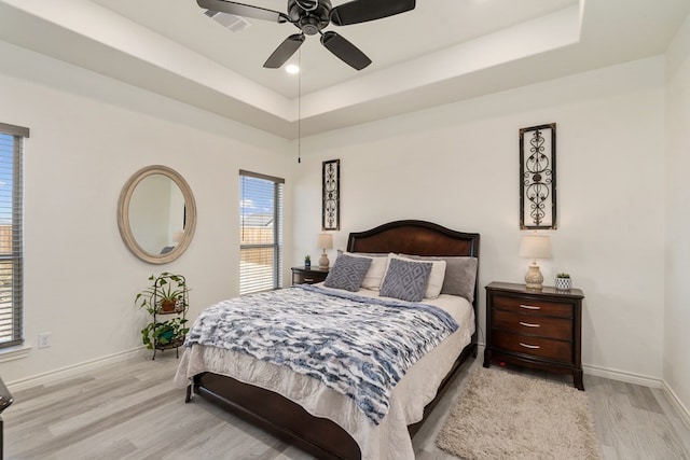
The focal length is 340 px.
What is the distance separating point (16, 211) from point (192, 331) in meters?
1.85

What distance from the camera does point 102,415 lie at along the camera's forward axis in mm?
2432

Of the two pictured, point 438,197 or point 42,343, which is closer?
point 42,343

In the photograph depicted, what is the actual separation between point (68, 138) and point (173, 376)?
237 cm

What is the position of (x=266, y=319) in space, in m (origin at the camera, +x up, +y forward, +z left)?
(-0.62, 2.36, 0.54)

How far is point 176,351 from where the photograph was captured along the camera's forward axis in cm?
376

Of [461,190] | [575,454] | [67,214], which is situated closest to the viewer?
[575,454]

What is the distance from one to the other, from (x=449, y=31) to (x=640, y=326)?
3119mm

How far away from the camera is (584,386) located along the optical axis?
2920 mm

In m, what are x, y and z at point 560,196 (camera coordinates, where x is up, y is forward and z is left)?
(0.33, 3.31, -2.10)

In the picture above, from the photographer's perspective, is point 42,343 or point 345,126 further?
point 345,126

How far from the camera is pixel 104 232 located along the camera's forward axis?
3303 mm

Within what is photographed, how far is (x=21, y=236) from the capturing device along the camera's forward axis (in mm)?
2830

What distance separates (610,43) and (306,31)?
2.46 metres

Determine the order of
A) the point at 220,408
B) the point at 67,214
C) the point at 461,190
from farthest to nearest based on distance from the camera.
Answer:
the point at 461,190 > the point at 67,214 > the point at 220,408

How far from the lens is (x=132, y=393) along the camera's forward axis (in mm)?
2760

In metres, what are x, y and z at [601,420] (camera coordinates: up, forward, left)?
(-1.33, 2.38, -1.79)

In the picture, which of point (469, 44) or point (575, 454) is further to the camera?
point (469, 44)

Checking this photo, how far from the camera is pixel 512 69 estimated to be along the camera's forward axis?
317cm

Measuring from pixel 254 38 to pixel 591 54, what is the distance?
9.81 feet

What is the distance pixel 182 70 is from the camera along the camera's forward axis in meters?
3.33

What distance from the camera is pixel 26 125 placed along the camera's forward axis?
285 centimetres

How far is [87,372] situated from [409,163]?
158 inches
